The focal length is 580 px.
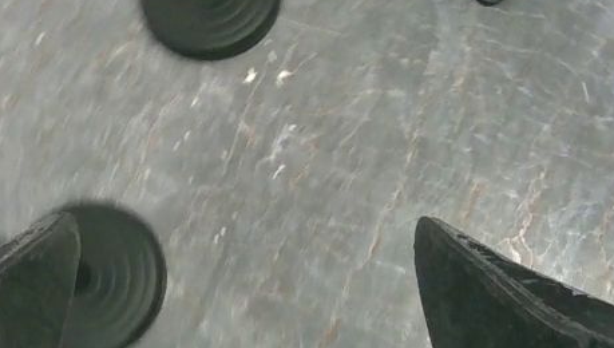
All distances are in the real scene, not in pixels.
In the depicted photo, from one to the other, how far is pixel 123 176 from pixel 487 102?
269mm

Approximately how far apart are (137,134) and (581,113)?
1.044 feet

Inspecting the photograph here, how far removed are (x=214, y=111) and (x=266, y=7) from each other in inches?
3.50

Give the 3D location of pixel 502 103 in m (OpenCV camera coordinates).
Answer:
(0.137, -0.050, 0.423)

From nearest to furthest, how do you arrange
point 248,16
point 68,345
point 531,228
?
point 68,345, point 531,228, point 248,16

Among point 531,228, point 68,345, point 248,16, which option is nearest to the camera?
point 68,345

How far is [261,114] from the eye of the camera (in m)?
0.427

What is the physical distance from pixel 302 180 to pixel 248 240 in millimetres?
57

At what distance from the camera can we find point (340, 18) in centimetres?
44.4

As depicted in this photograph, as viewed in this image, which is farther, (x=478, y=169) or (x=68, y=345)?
(x=478, y=169)

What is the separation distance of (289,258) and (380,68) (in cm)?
15.5

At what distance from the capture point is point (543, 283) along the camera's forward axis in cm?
10.5

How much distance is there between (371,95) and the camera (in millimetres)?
427

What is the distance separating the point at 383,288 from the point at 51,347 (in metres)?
0.289

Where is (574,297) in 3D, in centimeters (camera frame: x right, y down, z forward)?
(4.3, 2.0, 9.9)

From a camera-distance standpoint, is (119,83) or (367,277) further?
(119,83)

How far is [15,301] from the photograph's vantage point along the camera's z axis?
0.106m

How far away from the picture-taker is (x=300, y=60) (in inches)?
17.18

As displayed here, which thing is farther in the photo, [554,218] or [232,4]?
[232,4]

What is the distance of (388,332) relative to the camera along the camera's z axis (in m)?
0.386

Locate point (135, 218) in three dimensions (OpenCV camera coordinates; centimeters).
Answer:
(-12.1, 3.1, 40.0)

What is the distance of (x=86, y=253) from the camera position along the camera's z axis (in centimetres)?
38.8

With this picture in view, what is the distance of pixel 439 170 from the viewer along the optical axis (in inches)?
16.22
